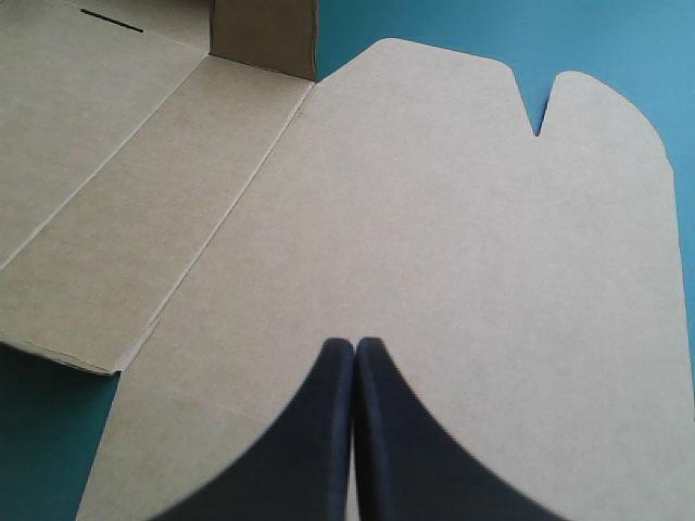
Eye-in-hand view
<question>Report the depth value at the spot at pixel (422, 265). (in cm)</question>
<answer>33.1</answer>
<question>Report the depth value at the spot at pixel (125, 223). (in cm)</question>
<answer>33.6</answer>
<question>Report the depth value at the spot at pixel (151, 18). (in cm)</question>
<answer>49.6</answer>
